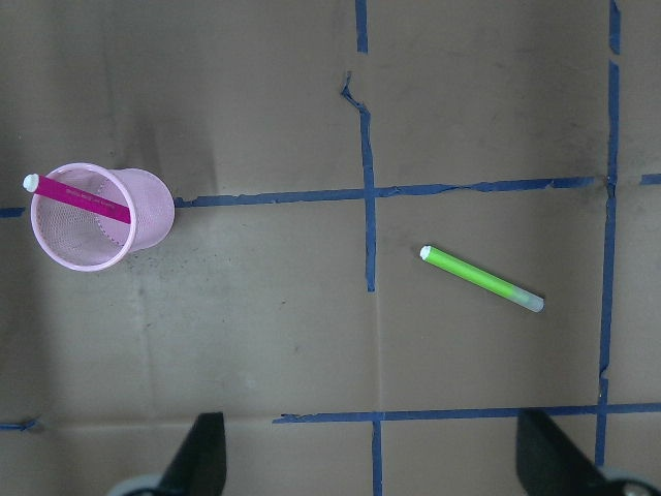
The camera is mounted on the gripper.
Where is the pink pen seen at 39,185 left-right relative to the gripper fingers, and how far (cm)? Round it.

Something like 24 centimetres to the left.

Robot, how far forward along the approach axis is the pink pen seen at 39,185 from your fingertips (cm)? Round it.

Approximately 23 centimetres.

Give the up/down error between the gripper's forward axis and the pink pen seen at 39,185, measured in the wrist camera view. (in cm) Round it.

Offset is 9 centimetres up.

